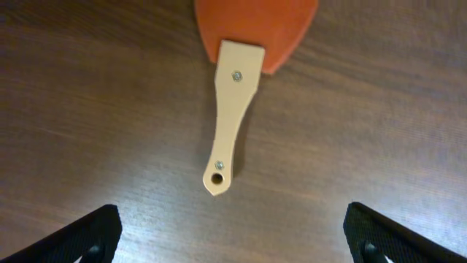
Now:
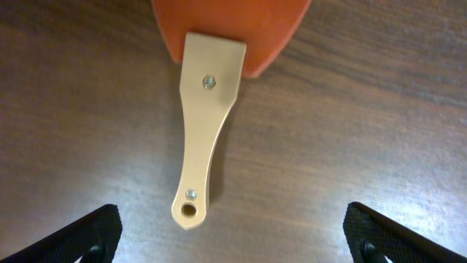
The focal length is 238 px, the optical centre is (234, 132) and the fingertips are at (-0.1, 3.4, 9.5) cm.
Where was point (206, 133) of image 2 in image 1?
[232, 116]
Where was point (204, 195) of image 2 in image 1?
[229, 166]
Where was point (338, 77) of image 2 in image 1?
[335, 75]
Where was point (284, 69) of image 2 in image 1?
[293, 68]
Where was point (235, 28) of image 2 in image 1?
[257, 37]
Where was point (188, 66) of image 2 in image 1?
[222, 64]
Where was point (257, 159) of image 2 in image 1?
[272, 139]
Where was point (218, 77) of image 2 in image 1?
[243, 73]
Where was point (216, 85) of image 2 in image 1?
[242, 78]
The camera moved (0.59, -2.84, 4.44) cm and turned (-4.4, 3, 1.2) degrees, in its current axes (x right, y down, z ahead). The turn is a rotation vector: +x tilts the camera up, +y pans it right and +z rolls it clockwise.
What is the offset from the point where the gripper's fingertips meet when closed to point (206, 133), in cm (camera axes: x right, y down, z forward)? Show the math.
Same point in image 1: (232, 116)
Lens distortion: small
Without the rotation = (232, 116) rotated by (4.4, -3, -1.2) degrees = (219, 98)
Parallax in y = 98 - 133 = -35 px
Pixels from centre = 98 - 132 = -34 px
Depth = (focal length · move down - pixels from centre · move ahead) / parallax = (238 · (-2.84) - (-34) · 4.44) / (-35) = (-675.92 - (-150.96)) / (-35) = -524.96 / (-35) = 15.0 cm
Right of the camera = (x - centre x) · depth / focal length = (206 - 234) · 15.0 / 238 = -1.8 cm
Down from the camera = (y - centre y) · depth / focal length = (133 - 132) · 15.0 / 238 = 0.1 cm
From the fingertips = (right, down, depth) - fingertips = (-1.8, 0.1, 15.0) - (-0.1, 3.4, 9.5) = (-1.7, -3.3, 5.5) cm
If I closed now, would that point be between the fingertips? no
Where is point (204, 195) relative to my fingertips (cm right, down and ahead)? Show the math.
Same point in image 1: (229, 166)
Lens distortion: small
Without the rotation = (229, 166) rotated by (4.4, -3, -1.2) degrees = (217, 148)
Parallax in y = 148 - 195 = -47 px
Pixels from centre = 148 - 132 = 16 px
Depth = (focal length · move down - pixels from centre · move ahead) / parallax = (238 · (-2.84) - 16 · 4.44) / (-47) = (-675.92 - 71.04) / (-47) = -746.96 / (-47) = 15.9 cm
Right of the camera = (x - centre x) · depth / focal length = (204 - 234) · 15.9 / 238 = -2.0 cm
Down from the camera = (y - centre y) · depth / focal length = (195 - 132) · 15.9 / 238 = 4.2 cm
From the fingertips = (right, down, depth) - fingertips = (-2.0, 4.2, 15.9) - (-0.1, 3.4, 9.5) = (-1.9, 0.8, 6.4) cm
If I closed now, would that point be between the fingertips? no
